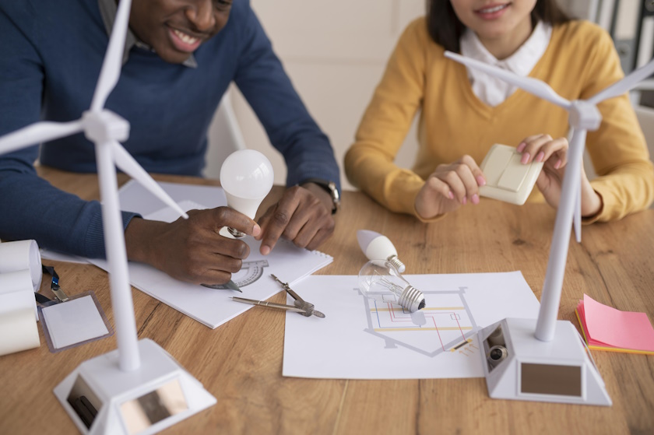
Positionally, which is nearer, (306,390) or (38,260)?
(306,390)

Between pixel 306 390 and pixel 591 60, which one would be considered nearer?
pixel 306 390

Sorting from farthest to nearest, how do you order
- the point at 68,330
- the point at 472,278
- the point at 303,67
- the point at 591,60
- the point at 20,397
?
the point at 303,67, the point at 591,60, the point at 472,278, the point at 68,330, the point at 20,397

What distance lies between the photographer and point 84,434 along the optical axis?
0.62 metres

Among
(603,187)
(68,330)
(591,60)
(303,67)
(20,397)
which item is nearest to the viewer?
(20,397)

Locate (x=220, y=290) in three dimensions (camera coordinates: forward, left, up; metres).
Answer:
(0.90, 0.17, -0.12)

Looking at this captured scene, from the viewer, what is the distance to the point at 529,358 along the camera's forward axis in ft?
2.22

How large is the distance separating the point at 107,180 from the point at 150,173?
0.98m

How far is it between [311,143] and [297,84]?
167cm

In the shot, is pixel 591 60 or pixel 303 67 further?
pixel 303 67

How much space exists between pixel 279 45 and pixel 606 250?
221cm

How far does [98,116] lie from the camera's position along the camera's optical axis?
1.78 feet

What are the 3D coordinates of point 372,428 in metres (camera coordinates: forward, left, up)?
(0.63, -0.05, -0.24)

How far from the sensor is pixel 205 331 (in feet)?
2.64

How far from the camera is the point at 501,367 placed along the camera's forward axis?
69 centimetres

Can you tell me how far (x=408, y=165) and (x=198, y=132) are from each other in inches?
65.2

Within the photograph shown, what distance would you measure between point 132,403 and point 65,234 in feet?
1.54

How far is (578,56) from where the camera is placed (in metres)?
1.42

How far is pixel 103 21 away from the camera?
130 cm

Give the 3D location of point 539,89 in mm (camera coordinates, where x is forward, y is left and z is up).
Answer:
(632, -240, 145)

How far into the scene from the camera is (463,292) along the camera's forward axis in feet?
2.97

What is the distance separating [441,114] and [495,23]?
293 millimetres

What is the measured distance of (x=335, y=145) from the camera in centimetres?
306
